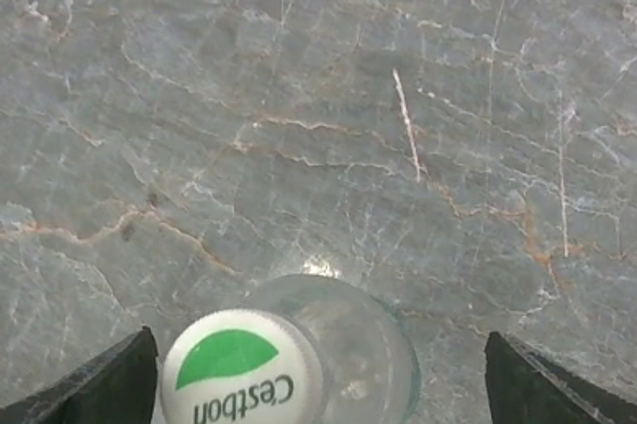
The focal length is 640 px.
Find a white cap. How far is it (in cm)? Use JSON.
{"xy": [243, 396], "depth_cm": 12.7}
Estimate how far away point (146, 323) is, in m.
0.38
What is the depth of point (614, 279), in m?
0.34
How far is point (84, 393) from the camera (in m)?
0.11
